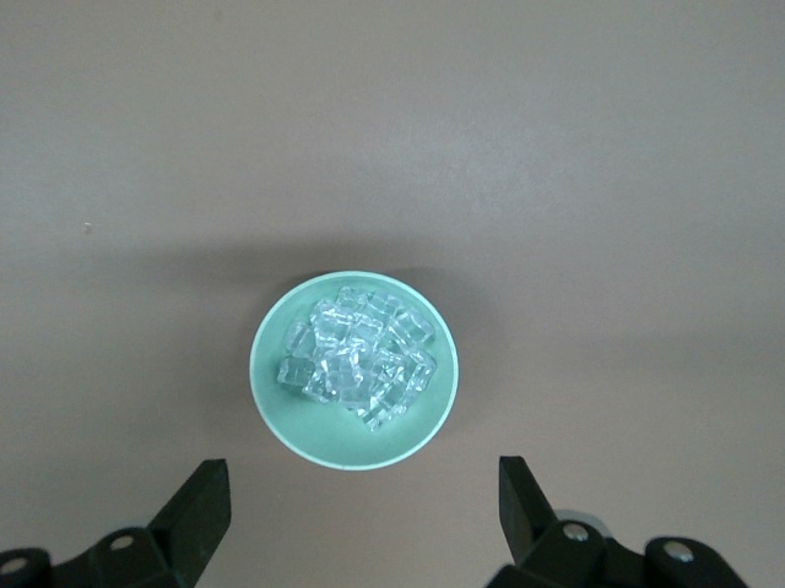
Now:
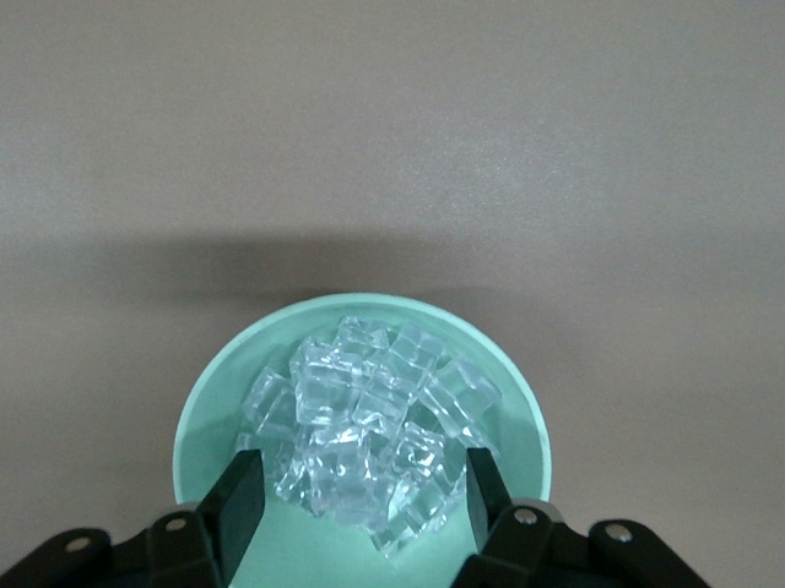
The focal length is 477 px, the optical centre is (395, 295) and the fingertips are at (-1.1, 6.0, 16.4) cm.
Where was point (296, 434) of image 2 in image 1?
[315, 355]
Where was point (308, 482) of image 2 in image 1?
[323, 380]
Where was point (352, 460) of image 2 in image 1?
[348, 366]
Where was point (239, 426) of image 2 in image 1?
[282, 353]
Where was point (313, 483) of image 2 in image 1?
[326, 379]
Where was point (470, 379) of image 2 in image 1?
[417, 321]
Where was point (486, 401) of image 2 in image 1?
[426, 335]
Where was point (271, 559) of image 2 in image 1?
[304, 426]
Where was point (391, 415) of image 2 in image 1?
[370, 341]
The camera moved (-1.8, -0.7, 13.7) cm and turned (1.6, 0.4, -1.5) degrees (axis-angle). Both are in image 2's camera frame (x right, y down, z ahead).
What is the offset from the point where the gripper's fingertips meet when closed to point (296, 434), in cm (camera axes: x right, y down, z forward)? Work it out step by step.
In image 1: (315, 355)
Lens distortion: small
With the camera's turn undone = (315, 355) rotated by (-1.6, -0.4, 1.5) degrees = (310, 366)
Disparity in y = 366 - 434 = -68 px
Pixels from centre = 366 - 295 = 71 px
Depth = (focal length × move down - pixels from centre × move ahead) / disparity = (477 × (-0.7) - 71 × 13.7) / (-68) = (-333.9 - 972.7) / (-68) = -1306.6 / (-68) = 19.2 cm
Right of the camera = (x - centre x) × depth / focal length = (296 - 395) × 19.2 / 477 = -4.0 cm
Down from the camera = (y - centre y) × depth / focal length = (434 - 295) × 19.2 / 477 = 5.6 cm
Offset = (right, down, depth) - fingertips = (-4.0, 5.6, 19.2) - (-1.1, 6.0, 16.4) = (-2.9, -0.4, 2.8) cm
Would closing now pinch that exact spot? no
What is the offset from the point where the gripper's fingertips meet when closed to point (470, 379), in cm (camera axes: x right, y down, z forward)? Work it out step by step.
In image 1: (417, 321)
Lens distortion: small
With the camera's turn undone = (417, 321) rotated by (-1.6, -0.4, 1.5) degrees = (413, 335)
Disparity in x = 413 - 470 = -57 px
Pixels from centre = 413 - 395 = 18 px
Depth = (focal length × move right - pixels from centre × move ahead) / disparity = (477 × (-1.8) - 18 × 13.7) / (-57) = (-858.6 - 246.6) / (-57) = -1105.2 / (-57) = 19.4 cm
Right of the camera = (x - centre x) × depth / focal length = (470 - 395) × 19.4 / 477 = 3.1 cm
Down from the camera = (y - centre y) × depth / focal length = (379 - 295) × 19.4 / 477 = 3.4 cm
Offset = (right, down, depth) - fingertips = (3.1, 3.4, 19.4) - (-1.1, 6.0, 16.4) = (4.2, -2.6, 3.0) cm
Would closing now pinch that exact spot? no
